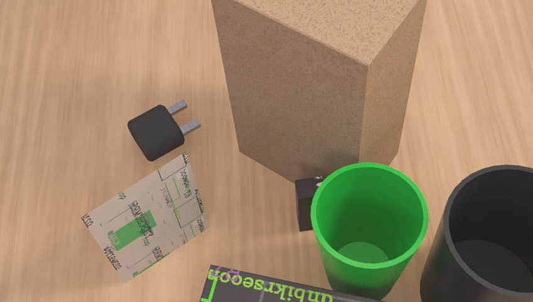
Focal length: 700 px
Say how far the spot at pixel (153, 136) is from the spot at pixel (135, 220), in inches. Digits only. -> 4
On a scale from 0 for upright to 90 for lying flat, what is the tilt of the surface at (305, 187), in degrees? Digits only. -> 90
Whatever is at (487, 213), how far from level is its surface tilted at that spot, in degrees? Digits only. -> 90
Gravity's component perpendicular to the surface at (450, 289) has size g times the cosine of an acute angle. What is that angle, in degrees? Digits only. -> 90
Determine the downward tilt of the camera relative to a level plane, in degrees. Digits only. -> 59
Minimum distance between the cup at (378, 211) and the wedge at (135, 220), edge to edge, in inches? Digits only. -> 3
